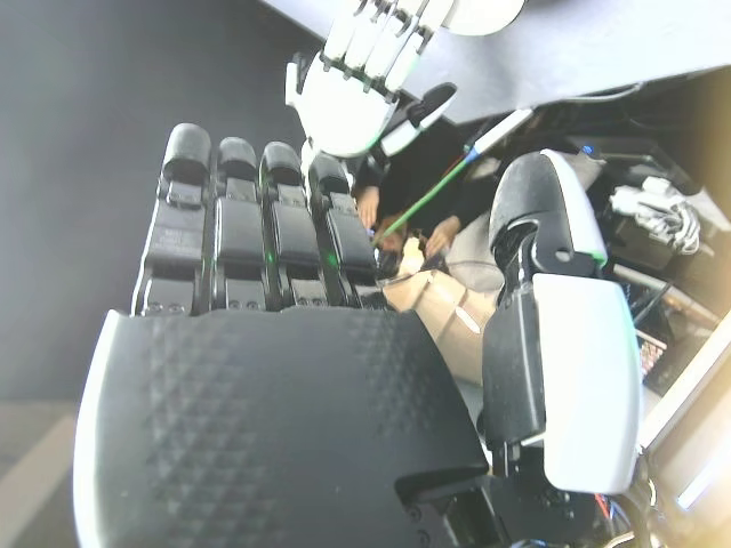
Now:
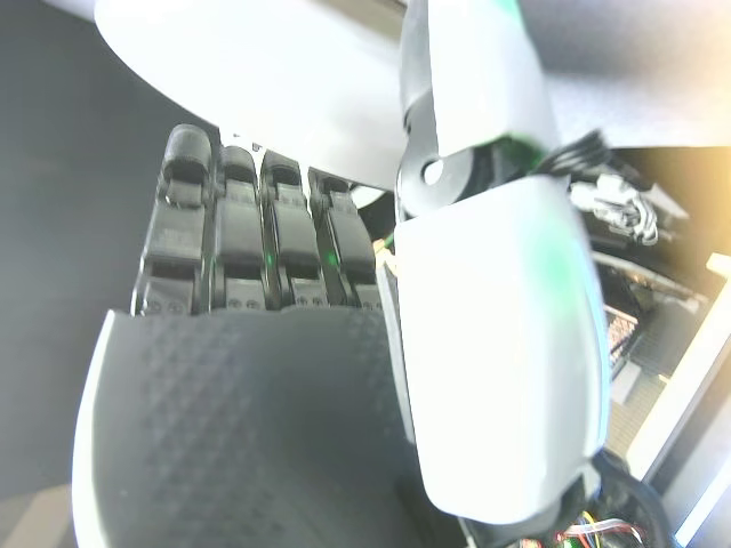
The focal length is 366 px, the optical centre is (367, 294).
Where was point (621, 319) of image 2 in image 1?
[651, 344]
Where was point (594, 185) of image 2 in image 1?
[639, 188]
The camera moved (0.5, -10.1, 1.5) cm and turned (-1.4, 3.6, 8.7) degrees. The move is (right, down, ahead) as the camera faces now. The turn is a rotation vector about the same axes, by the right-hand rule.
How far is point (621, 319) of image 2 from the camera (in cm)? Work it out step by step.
In image 1: (651, 344)
Lens distortion: too large to triangulate
Depth by eye ≈ 140.6 cm
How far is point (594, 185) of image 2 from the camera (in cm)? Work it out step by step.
In image 1: (639, 188)
Lens distortion: too large to triangulate
Depth by eye ≈ 84.6 cm
